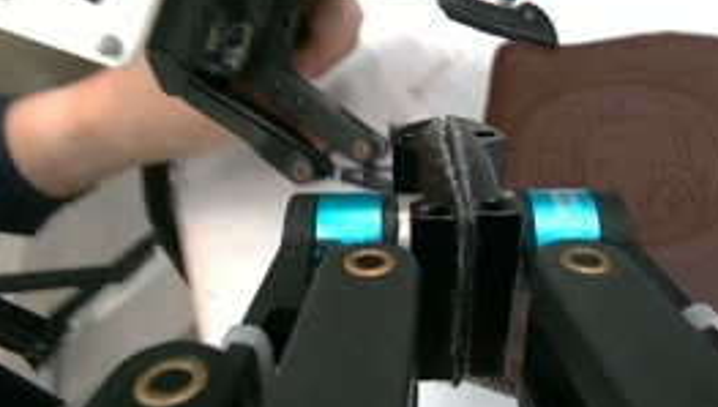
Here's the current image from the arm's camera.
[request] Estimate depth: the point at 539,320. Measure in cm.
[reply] Roughly 7.6 cm.
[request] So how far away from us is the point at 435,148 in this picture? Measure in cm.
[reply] 11.1 cm or so.
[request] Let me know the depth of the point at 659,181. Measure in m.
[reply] 0.148 m from the camera.
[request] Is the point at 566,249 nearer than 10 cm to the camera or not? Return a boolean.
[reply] true
